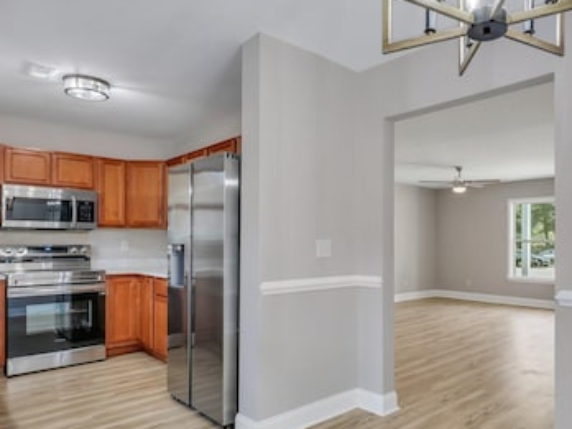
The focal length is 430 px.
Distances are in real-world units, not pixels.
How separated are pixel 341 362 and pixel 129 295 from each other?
294 centimetres

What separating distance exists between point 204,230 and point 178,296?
663mm

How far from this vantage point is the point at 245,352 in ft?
9.49

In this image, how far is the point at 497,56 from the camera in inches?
93.0

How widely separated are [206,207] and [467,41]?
2265 mm

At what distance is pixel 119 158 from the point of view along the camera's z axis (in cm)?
569

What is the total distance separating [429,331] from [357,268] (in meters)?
3.06

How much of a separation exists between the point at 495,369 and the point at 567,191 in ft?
8.35

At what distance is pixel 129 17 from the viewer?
2862 mm

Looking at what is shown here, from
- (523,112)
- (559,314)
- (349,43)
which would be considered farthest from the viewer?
(523,112)

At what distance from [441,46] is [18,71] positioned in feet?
10.5

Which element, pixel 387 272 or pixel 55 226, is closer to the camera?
pixel 387 272

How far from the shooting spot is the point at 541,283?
7274 millimetres

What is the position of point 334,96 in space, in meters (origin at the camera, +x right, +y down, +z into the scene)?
(0.39, -0.86, 3.20)

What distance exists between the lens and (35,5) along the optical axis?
112 inches

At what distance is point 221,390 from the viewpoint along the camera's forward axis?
301 cm

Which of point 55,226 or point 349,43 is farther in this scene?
point 55,226

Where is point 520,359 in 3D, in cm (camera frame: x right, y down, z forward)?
(249, 155, 408)

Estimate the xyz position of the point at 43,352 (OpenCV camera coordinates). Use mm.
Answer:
(-2233, 1350, 4695)

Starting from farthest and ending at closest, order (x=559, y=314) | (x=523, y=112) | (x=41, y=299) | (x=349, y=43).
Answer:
(x=41, y=299), (x=523, y=112), (x=349, y=43), (x=559, y=314)

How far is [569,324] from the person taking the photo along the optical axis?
192 cm

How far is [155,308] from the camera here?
195 inches

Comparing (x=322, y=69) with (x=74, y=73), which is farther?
(x=74, y=73)
